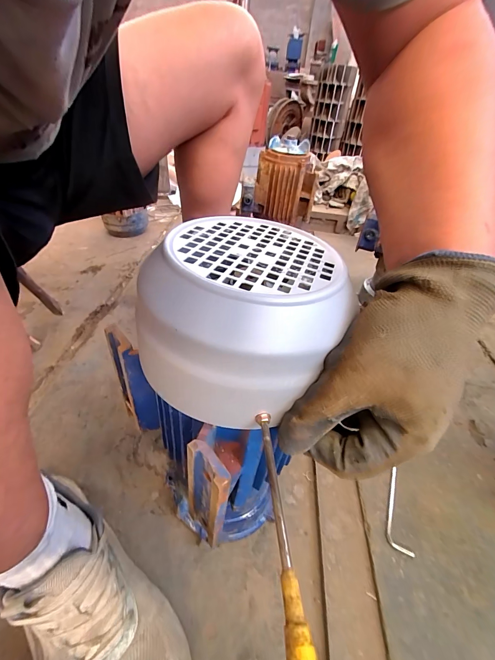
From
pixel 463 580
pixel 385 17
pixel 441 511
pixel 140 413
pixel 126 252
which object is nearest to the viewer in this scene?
pixel 385 17

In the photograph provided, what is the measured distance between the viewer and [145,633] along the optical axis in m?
0.312

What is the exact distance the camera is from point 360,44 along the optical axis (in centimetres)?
26.3

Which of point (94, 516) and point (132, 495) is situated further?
point (132, 495)

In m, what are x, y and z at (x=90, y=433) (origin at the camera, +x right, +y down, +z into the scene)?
(-0.275, 0.181, 0.527)

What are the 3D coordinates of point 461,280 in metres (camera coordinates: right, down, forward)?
(0.120, -0.028, 0.169)

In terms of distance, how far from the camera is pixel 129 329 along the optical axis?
2.453ft

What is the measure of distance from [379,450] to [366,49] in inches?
12.98

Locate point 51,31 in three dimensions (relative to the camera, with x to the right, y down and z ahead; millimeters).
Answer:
(-99, -151, 149)

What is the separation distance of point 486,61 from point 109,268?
3.216 ft

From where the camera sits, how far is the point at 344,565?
417 mm

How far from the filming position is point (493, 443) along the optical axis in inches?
23.91

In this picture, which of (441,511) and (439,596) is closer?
(439,596)

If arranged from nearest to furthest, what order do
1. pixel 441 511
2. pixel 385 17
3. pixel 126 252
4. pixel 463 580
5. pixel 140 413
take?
1. pixel 385 17
2. pixel 140 413
3. pixel 463 580
4. pixel 441 511
5. pixel 126 252

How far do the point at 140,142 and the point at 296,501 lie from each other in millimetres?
613

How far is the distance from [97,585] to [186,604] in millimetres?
139

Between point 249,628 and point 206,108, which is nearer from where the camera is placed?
point 249,628

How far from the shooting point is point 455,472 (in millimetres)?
543

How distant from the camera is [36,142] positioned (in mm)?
335

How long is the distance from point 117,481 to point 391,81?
1.944 feet

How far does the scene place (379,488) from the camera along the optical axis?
0.502 metres

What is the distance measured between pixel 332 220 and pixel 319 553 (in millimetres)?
1257

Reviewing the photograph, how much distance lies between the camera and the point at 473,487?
1.724ft
